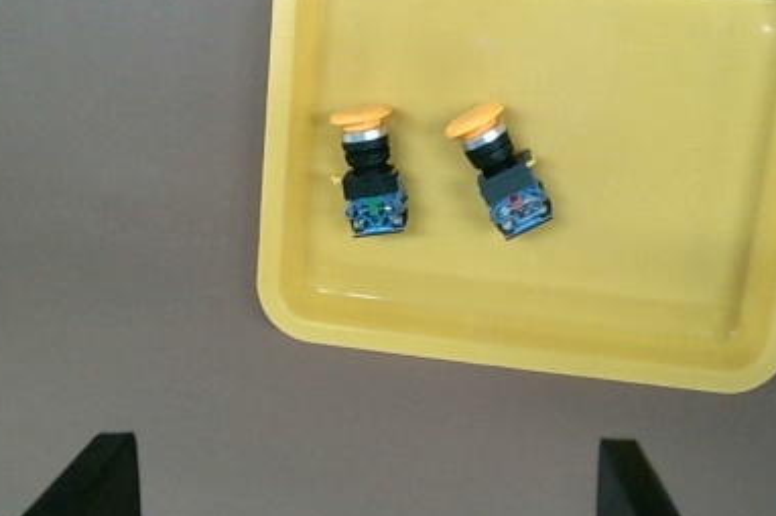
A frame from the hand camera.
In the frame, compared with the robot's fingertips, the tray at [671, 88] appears higher.
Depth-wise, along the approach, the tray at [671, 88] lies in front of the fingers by 0.329 metres.
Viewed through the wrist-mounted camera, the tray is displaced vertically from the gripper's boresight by 0.073 metres up.
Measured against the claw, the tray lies right.
